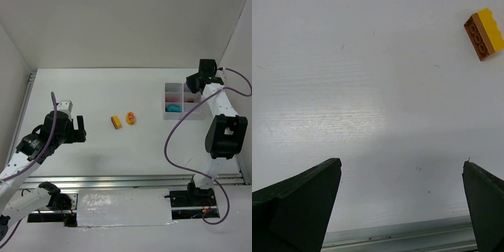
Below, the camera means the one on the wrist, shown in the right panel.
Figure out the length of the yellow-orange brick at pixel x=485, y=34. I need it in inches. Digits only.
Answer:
2.5
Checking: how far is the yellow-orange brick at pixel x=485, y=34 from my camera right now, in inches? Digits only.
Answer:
12.9
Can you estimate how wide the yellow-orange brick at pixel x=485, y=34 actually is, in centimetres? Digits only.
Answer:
4.1
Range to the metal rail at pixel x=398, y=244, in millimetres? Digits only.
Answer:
354
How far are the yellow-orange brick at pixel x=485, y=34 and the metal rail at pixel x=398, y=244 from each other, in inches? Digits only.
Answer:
13.6
